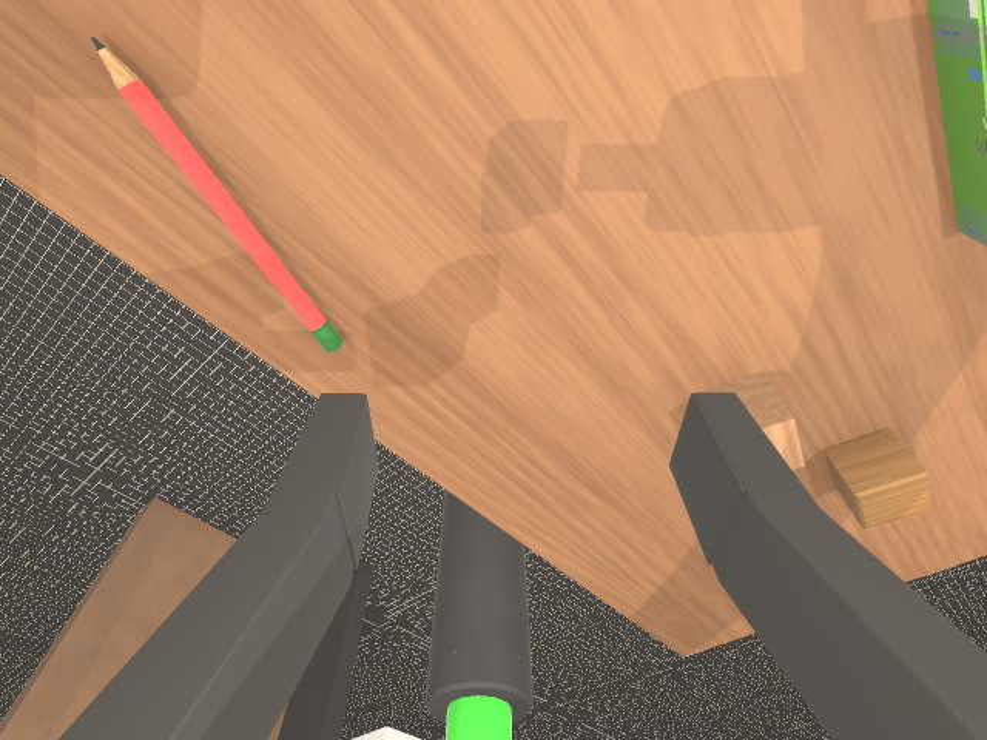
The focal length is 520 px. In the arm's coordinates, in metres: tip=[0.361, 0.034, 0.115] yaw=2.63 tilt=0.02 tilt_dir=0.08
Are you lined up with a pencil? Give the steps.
Pencil: pixel (216, 196)
Where the gripper would land: (511, 228)
Error right in the image ≈ -0.104 m
Error up in the image ≈ 0.014 m
Image right, in the arm's axes = (cos(yaw), sin(yaw)) = (cos(2.63), sin(2.63)) = (-0.872, 0.490)
Image up, in the arm's axes = (-sin(yaw), cos(yaw)) = (-0.490, -0.872)
Move = error right × image right + error up × image up = -0.104 × (-0.872, 0.490) + 0.014 × (-0.490, -0.872) = (0.084, -0.063) m
New position = tip + move = (0.361, 0.034) + (0.084, -0.063) = (0.445, -0.029) m
Length of the move = √(0.084² + (-0.063)²) = 0.105 m
Lined up (within 0.02 m)? 0.105 ≥ 0.02, so no
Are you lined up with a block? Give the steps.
Block: pixel (879, 478)
Where the gripper would land: (511, 228)
Error right in the image ≈ 0.177 m
Error up in the image ≈ -0.111 m
Image right, in the arm's axes = (cos(yaw), sin(yaw)) = (cos(2.63), sin(2.63)) = (-0.872, 0.490)
Image up, in the arm's axes = (-sin(yaw), cos(yaw)) = (-0.490, -0.872)
Move = error right × image right + error up × image up = 0.177 × (-0.872, 0.490) + (-0.111) × (-0.490, -0.872) = (-0.100, 0.184) m
New position = tip + move = (0.361, 0.034) + (-0.100, 0.184) = (0.261, 0.218) m
Length of the move = √((-0.100)² + 0.184²) = 0.209 m
Lined up (within 0.02 m)? 0.209 ≥ 0.02, so no
